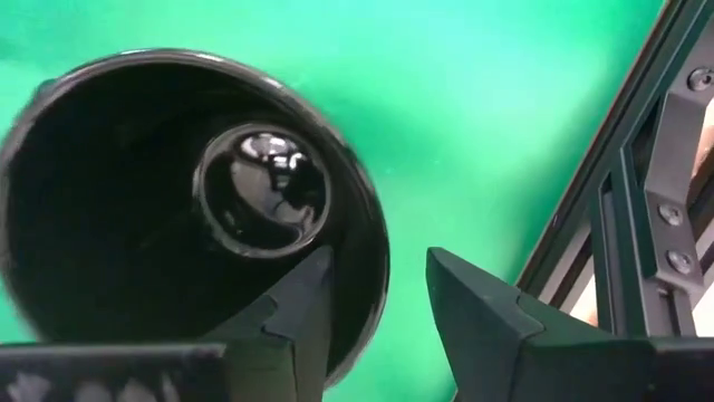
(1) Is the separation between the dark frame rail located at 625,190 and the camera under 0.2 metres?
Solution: Yes
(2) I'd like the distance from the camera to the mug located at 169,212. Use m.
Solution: Approximately 0.158 metres
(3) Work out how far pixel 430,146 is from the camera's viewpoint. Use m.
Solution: Approximately 0.181 metres
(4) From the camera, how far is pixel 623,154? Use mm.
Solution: Approximately 159 millimetres
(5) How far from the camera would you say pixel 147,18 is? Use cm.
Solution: Approximately 16.6 centimetres
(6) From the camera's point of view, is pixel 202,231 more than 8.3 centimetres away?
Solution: Yes
